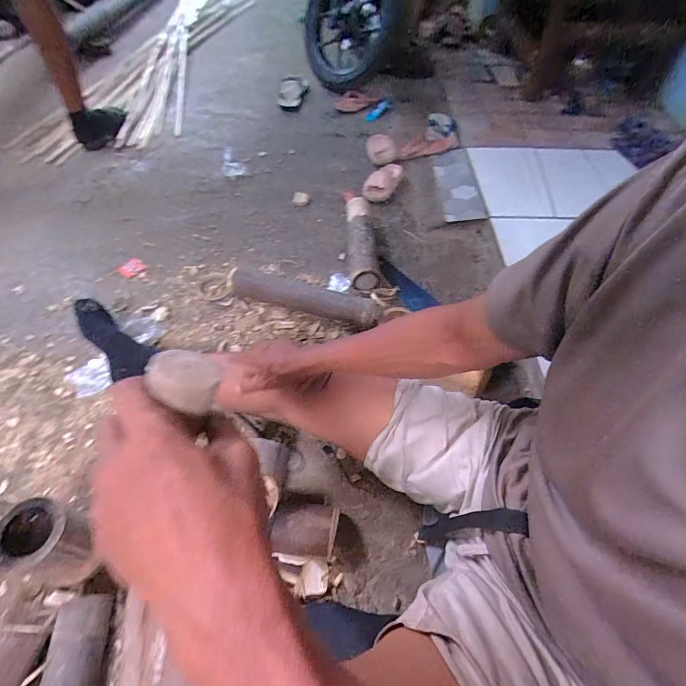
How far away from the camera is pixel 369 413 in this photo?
1.870ft

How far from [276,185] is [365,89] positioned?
30.86 inches

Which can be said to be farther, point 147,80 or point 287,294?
point 147,80

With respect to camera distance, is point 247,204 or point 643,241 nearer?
point 643,241

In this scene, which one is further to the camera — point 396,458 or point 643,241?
point 396,458

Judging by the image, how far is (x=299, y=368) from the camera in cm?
55.4

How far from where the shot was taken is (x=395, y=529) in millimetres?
653

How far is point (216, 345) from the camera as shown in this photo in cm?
89.9

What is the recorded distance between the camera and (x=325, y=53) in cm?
155.1

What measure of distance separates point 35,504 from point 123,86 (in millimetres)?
1665

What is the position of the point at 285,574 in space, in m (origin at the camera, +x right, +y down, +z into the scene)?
(-0.092, 0.376, 0.616)

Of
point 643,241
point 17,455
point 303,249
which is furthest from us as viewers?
point 303,249

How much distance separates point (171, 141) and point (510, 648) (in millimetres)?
1669

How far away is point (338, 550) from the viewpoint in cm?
63.6

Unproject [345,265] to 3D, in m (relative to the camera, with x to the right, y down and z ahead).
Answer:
(0.006, -0.213, 1.043)

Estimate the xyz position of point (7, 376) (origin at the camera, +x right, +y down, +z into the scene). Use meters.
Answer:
(-0.725, 0.073, 0.820)

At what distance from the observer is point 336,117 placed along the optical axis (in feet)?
4.733

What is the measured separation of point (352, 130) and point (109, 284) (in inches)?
39.23

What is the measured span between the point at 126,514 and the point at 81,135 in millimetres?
1669

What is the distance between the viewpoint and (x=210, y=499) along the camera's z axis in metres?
0.189

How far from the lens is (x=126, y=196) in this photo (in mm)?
1257

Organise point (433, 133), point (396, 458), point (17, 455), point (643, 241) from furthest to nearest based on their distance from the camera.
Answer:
point (433, 133), point (17, 455), point (396, 458), point (643, 241)

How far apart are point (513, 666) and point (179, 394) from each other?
35.0cm
